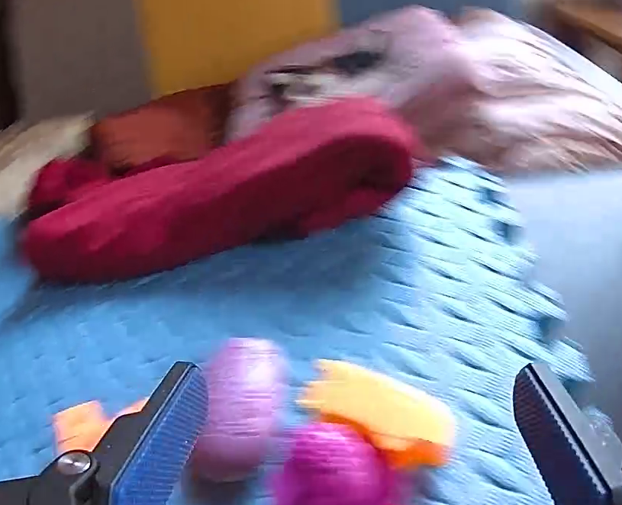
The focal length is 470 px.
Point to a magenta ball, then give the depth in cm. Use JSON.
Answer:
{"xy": [328, 484], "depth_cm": 15.8}

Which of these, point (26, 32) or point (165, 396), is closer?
point (165, 396)

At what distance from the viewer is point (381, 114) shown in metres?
0.309

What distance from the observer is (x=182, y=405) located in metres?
0.104

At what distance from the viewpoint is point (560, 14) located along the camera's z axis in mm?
875

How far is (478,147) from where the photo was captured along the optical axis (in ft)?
1.545

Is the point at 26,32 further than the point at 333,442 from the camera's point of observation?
Yes

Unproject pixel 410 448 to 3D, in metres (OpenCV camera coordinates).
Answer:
(0.040, 0.082, 0.179)

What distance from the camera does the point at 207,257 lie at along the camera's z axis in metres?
0.337

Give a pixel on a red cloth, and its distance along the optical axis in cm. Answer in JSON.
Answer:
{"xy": [217, 194], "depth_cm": 31.2}

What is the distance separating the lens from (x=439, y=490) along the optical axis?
7.10 inches

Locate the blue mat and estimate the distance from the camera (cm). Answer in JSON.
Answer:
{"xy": [217, 300], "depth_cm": 29.9}

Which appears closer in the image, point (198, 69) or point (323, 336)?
point (323, 336)

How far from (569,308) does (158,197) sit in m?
0.294

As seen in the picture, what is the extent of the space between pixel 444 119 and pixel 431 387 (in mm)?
367

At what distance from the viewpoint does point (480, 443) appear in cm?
19.3

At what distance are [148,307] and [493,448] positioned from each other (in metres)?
0.230

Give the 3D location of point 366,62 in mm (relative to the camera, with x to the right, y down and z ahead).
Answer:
(78, -277, 643)

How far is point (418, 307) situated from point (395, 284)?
0.023m

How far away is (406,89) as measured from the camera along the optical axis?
52.4 centimetres

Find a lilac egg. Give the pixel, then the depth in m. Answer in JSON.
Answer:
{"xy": [240, 407], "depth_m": 0.200}
